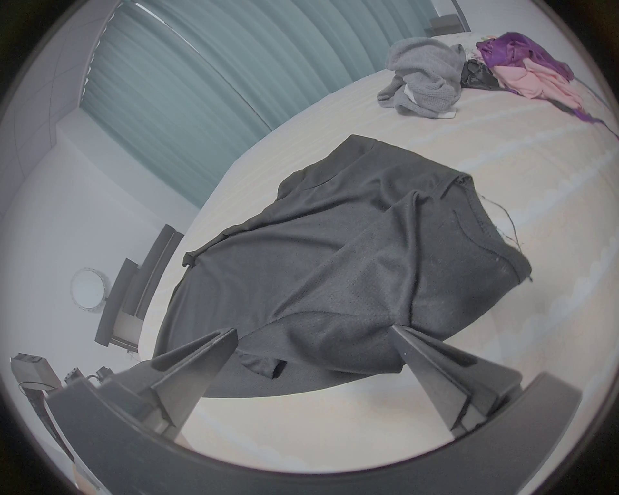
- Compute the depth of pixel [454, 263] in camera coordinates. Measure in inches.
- Roughly 3.7 in from the viewpoint.
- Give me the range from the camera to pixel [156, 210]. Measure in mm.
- Approximately 1651 mm.
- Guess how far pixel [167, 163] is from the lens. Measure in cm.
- Pixel [167, 163] sits about 151.1 cm away.
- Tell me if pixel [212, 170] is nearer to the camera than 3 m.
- yes
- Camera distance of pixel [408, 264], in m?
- Estimated at 0.105 m.
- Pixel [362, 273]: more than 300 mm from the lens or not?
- no
